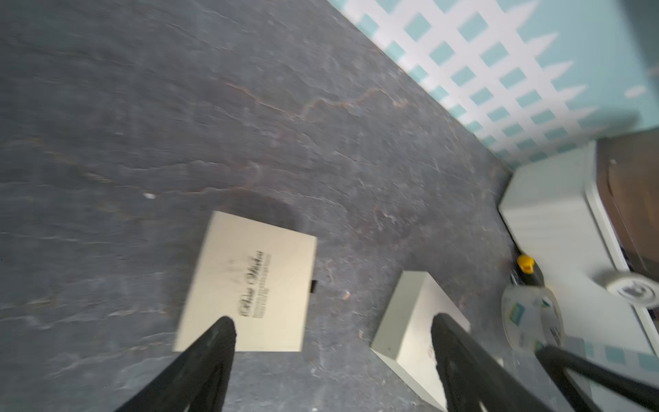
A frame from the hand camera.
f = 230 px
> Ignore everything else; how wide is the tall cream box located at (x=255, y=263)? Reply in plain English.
The real-world width of the tall cream box located at (x=255, y=263) is close to 8.1 cm.
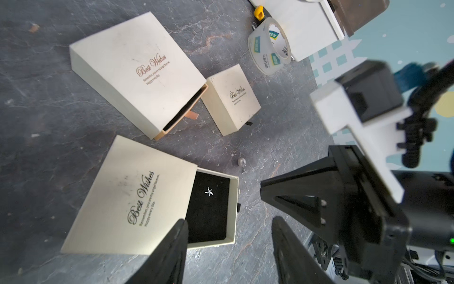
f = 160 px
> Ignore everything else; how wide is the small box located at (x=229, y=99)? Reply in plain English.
The real-world width of the small box located at (x=229, y=99) is close to 8.2 cm.
